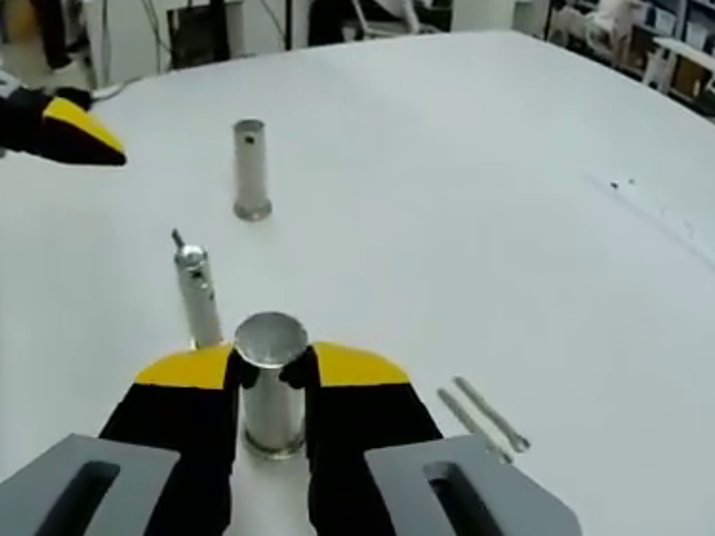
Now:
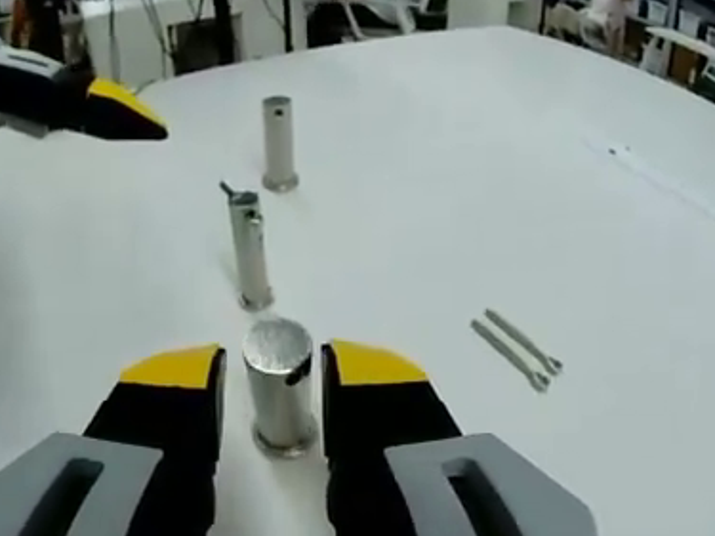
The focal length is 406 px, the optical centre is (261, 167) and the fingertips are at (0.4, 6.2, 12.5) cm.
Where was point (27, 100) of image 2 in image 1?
out of view
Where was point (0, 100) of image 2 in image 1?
out of view
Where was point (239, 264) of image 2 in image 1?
[188, 316]
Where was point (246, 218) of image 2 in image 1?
[194, 278]
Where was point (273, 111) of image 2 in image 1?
[244, 138]
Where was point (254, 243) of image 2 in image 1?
[203, 301]
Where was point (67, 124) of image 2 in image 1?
[23, 148]
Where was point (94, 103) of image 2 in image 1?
[50, 127]
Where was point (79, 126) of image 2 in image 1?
[34, 150]
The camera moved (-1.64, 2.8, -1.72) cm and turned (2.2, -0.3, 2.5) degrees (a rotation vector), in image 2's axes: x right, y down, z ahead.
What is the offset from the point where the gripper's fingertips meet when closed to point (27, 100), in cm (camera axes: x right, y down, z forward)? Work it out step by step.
In image 1: out of view, so can't triangulate
Depth ≈ 18.2 cm
Right of the camera ≈ -12.0 cm
Down from the camera ≈ -3.5 cm
Offset = (right, down, depth) - fingertips = (-12.0, -3.5, 18.2) - (0.4, 6.2, 12.5) = (-12.4, -9.7, 5.7) cm
Between the fingers? no
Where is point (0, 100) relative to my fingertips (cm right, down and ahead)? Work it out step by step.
In image 1: out of view, so can't triangulate
Depth ≈ 17.9 cm
Right of the camera ≈ -13.7 cm
Down from the camera ≈ -3.5 cm
Offset = (right, down, depth) - fingertips = (-13.7, -3.5, 17.9) - (0.4, 6.2, 12.5) = (-14.1, -9.7, 5.4) cm
Between the fingers? no
